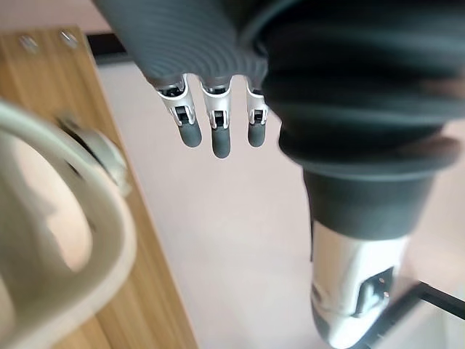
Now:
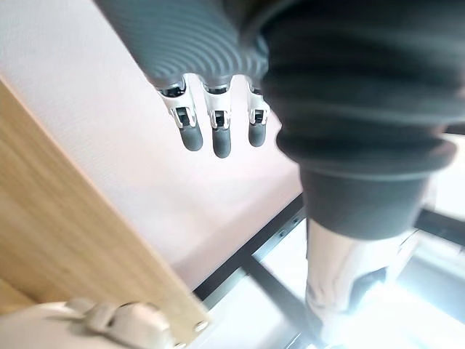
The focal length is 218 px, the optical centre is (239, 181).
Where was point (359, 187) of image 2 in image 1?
on the gripper
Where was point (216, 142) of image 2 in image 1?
on the gripper
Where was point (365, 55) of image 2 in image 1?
on the gripper
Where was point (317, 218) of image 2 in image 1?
on the gripper
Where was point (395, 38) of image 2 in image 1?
on the gripper
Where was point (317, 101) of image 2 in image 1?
on the gripper
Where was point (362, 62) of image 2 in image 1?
on the gripper
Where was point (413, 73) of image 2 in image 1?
on the gripper
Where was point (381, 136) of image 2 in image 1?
on the gripper
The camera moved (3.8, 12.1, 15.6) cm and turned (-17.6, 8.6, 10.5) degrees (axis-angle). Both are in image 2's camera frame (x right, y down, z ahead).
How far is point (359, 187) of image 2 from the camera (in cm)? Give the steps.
Match in image 1: it moves with the camera, so can't triangulate
Depth by eye ≈ 5.4 cm
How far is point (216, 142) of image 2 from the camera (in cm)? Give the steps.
Match in image 1: it moves with the camera, so can't triangulate
Depth by eye ≈ 12.3 cm
